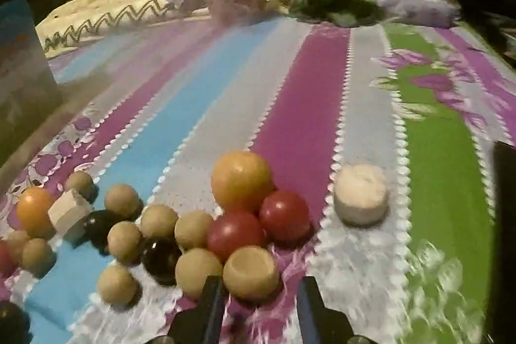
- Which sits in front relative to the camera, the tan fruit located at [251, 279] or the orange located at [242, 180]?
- The tan fruit
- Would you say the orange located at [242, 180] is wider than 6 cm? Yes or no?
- No
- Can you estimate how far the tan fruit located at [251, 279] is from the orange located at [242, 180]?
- 5.6 cm
